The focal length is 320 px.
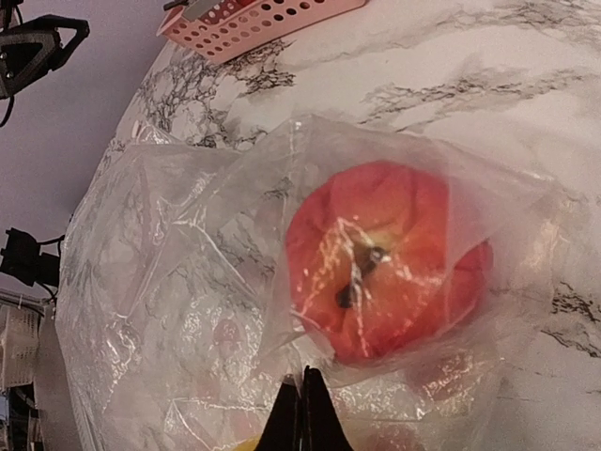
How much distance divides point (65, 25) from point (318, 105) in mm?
281

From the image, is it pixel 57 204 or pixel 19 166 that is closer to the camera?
pixel 19 166

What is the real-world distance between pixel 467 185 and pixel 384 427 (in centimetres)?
10.8

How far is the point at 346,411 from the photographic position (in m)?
0.125

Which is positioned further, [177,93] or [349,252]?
[177,93]

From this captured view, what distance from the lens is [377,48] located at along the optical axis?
186 millimetres

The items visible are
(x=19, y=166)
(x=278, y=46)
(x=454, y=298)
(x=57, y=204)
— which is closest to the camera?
(x=454, y=298)

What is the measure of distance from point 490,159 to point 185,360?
223 mm

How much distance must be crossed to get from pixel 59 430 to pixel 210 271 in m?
0.552

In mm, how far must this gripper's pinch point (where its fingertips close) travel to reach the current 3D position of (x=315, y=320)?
22

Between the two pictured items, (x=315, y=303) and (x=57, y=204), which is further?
(x=57, y=204)

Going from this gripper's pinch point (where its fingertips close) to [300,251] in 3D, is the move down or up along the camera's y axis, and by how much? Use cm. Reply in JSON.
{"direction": "up", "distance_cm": 4.2}

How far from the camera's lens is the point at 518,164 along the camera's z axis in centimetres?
11.2

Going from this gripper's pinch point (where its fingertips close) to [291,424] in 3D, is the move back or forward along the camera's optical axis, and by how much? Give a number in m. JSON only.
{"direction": "back", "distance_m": 0.028}

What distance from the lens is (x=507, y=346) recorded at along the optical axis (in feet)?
0.313

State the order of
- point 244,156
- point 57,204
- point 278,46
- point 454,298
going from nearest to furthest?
point 454,298
point 244,156
point 278,46
point 57,204

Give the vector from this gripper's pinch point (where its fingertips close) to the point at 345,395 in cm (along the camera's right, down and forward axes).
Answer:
(2.2, 2.5, 3.6)

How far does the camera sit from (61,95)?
0.567 m

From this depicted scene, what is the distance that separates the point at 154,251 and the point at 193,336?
3.56 inches

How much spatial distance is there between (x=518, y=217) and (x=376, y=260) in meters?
0.066

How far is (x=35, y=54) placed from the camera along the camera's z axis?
0.204 metres

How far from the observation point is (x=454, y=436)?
9.5cm

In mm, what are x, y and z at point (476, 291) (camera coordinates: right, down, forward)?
(61, 23, 94)

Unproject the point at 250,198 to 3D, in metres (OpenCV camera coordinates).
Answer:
(-0.028, -0.016, 0.215)

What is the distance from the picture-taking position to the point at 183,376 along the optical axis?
0.670ft

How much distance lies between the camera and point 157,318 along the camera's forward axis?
9.45 inches

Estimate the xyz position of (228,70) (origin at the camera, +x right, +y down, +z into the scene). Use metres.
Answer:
(-0.068, -0.162, 0.317)
